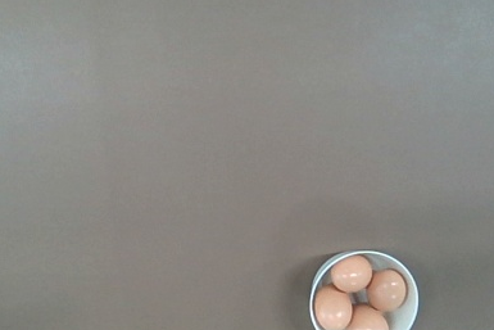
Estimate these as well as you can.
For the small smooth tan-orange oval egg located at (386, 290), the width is 0.041 m.
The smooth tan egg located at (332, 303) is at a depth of 0.535 m.
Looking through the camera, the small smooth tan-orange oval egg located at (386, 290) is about 0.540 m away.
